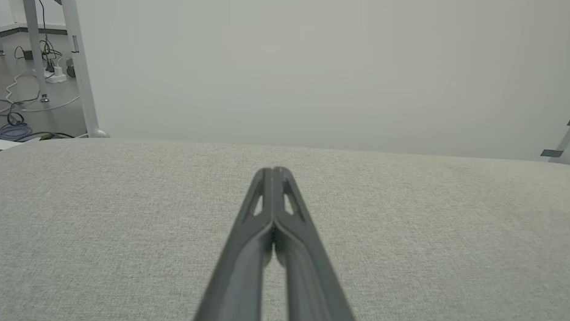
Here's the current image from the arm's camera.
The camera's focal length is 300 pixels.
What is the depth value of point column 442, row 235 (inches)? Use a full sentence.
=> From the viewpoint of this photo, point column 442, row 235 is 13.1 in away.
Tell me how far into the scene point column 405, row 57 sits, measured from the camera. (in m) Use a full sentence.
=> In camera coordinates, point column 405, row 57 has a depth of 0.652 m.
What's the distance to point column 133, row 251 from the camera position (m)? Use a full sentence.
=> The estimated depth of point column 133, row 251 from the camera is 0.256 m.
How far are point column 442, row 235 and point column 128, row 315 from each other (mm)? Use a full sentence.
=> Going straight from point column 442, row 235 to point column 128, row 315 covers 311 mm.
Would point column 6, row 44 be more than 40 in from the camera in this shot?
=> yes
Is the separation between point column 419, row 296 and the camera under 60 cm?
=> yes
